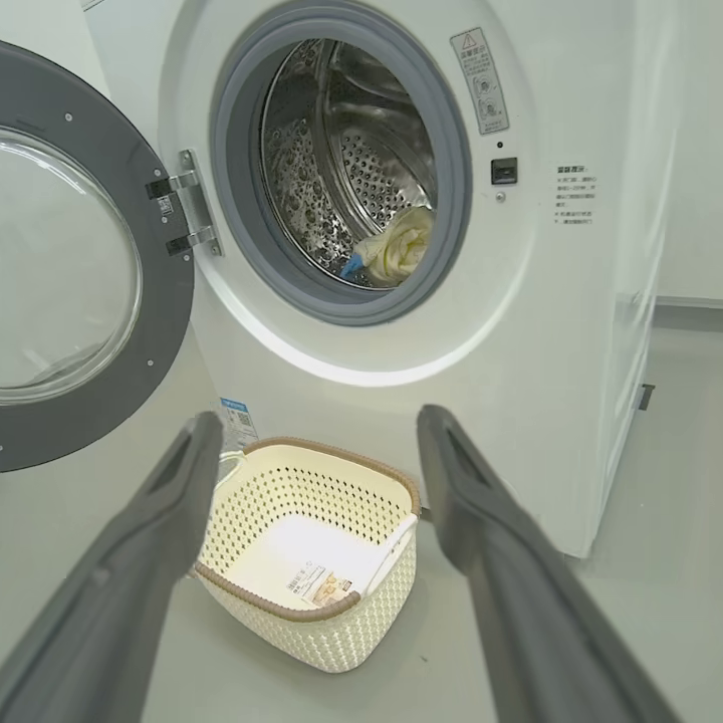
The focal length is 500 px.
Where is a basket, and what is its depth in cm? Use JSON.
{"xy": [307, 558], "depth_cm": 69.3}
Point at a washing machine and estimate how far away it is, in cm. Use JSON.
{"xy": [30, 184], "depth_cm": 50.9}
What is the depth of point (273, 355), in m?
0.721
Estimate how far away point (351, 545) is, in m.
0.697
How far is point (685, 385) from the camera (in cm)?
87.1
